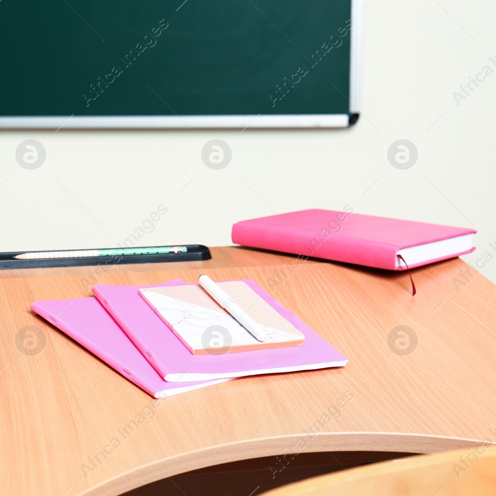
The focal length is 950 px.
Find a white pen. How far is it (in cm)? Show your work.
Position in the image: (232, 307)
Endpoints: (199, 276), (265, 340)
Span in pixels = √((265 - 199)² + (340 - 276)²) = 92 px
True span ≈ 8.7 cm
Distance from the camera = focal length · true span / span in pixels = 950 · 8.7 / 92 = 89.8 cm
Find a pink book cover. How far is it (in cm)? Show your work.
Position in the image: (209, 365)
Endpoints: (93, 291), (343, 365)
Span in pixels = √((343 - 93)² + (365 - 291)²) = 261 px
True span ≈ 22.7 cm
Distance from the camera = focal length · true span / span in pixels = 950 · 22.7 / 261 = 82.6 cm
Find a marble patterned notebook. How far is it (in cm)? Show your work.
Position in the image: (217, 321)
Endpoints: (140, 293), (303, 336)
Span in pixels = √((303 - 140)² + (336 - 293)²) = 169 px
True span ≈ 15.7 cm
Distance from the camera = focal length · true span / span in pixels = 950 · 15.7 / 169 = 88.3 cm
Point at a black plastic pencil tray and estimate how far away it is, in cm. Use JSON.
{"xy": [90, 260], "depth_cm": 110.5}
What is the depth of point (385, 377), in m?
0.810
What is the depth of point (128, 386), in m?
0.787
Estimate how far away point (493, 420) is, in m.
0.756
